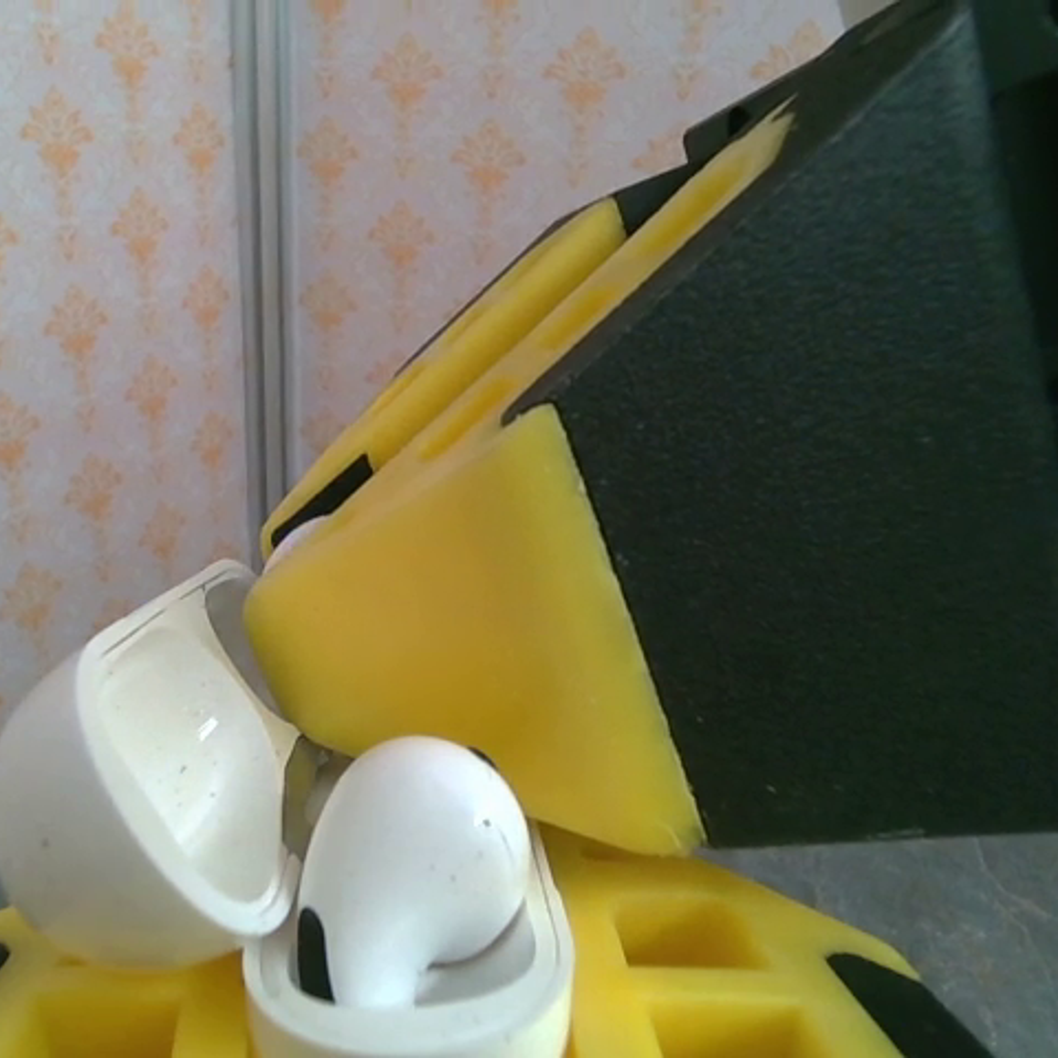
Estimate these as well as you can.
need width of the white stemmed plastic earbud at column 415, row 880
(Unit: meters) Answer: 0.016 m, roughly.
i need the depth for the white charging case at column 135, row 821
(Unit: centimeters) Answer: That's 5.8 cm.
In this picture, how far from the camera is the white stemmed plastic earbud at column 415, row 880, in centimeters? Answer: It's roughly 6.0 cm from the lens.
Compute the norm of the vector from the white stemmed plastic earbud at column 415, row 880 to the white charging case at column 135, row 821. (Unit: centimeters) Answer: Just about 2.0 cm.
